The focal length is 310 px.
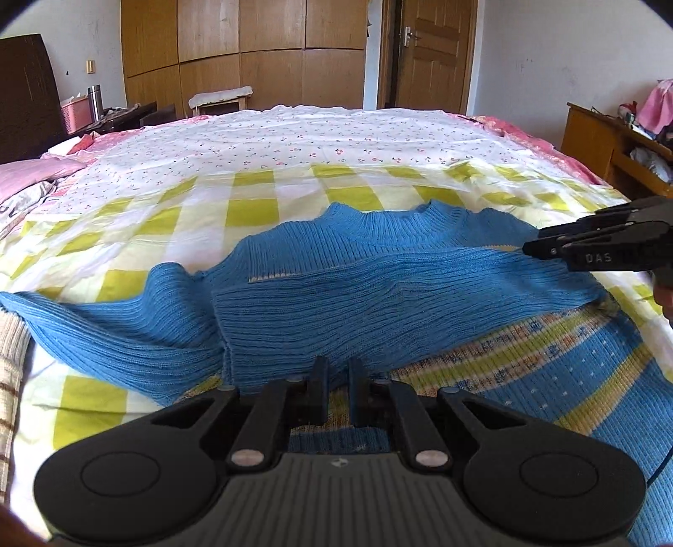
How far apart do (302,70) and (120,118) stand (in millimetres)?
1264

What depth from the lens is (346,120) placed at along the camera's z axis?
75.0cm

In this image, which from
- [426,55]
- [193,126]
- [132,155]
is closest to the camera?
[132,155]

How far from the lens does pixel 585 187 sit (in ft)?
1.820

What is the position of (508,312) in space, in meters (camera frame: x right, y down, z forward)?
(0.124, 0.015, 0.206)

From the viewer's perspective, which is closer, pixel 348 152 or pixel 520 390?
pixel 520 390

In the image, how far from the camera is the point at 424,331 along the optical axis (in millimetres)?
187

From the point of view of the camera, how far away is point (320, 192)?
14.13 inches

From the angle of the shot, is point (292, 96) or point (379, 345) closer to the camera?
point (379, 345)

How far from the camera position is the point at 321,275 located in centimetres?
19.9

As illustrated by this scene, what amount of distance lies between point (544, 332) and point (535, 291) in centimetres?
4.1

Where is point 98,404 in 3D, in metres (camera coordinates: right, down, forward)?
(-0.149, 0.069, 0.142)

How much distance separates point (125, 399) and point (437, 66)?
119.48 inches

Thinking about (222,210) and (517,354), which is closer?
(517,354)

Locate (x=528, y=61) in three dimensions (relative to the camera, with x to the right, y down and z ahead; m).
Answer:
(1.508, -1.833, 1.632)

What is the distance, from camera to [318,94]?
184.8 cm

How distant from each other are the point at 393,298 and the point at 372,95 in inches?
107.54

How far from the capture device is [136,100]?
1.547 m

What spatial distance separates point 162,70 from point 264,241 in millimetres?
2195

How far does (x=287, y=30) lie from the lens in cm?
149.1

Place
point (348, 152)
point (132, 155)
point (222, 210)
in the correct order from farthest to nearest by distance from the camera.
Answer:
point (132, 155) > point (348, 152) > point (222, 210)

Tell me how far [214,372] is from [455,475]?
141 mm

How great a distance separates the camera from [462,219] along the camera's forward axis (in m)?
0.307
